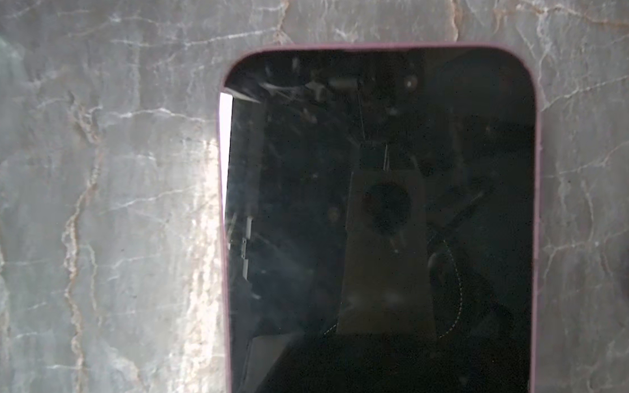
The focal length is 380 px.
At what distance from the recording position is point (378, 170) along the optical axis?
8.7 centimetres

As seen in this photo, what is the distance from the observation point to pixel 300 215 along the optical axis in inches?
3.57

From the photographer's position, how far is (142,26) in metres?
0.140

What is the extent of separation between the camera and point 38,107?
144 mm

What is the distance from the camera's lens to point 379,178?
8.7cm

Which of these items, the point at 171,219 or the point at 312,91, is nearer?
the point at 312,91

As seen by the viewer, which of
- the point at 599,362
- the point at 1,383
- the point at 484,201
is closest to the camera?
the point at 484,201

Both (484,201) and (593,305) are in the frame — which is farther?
(593,305)

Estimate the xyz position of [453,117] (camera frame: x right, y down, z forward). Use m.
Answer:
(0.032, -0.016, 0.085)

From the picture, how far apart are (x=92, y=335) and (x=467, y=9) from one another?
0.156 metres

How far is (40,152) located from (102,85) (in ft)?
0.093

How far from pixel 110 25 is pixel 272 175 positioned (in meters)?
0.088

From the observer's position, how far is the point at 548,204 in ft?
0.374

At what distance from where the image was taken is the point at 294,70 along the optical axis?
3.58 inches

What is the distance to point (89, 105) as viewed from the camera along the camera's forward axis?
0.141 meters

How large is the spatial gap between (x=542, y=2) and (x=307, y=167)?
9.6 cm

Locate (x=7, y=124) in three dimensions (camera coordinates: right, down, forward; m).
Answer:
(-0.096, -0.020, 0.145)

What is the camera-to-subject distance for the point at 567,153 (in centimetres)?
11.4

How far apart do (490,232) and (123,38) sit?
0.128 metres

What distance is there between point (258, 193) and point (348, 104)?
0.092 feet

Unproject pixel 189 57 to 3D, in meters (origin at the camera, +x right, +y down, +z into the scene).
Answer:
(-0.038, -0.041, 0.137)

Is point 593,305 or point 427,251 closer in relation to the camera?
point 427,251

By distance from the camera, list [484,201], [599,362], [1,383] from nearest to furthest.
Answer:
[484,201] → [599,362] → [1,383]
